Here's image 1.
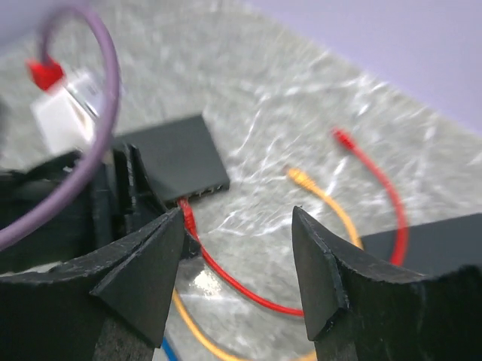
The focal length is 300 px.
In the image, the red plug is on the left.
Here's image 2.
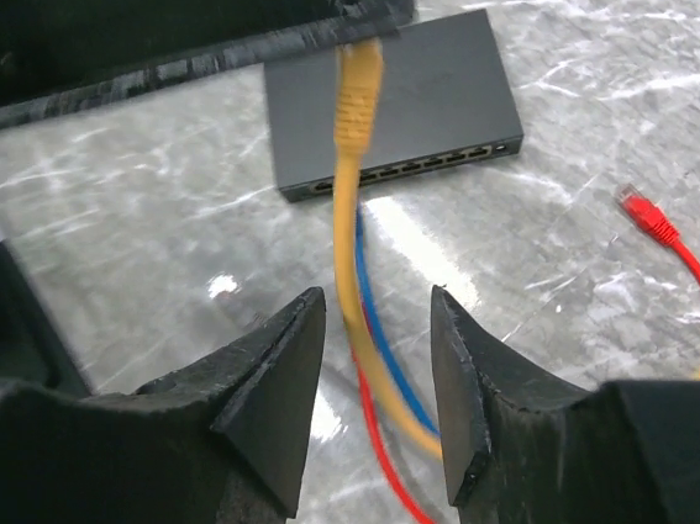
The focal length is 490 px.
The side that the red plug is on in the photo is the right.
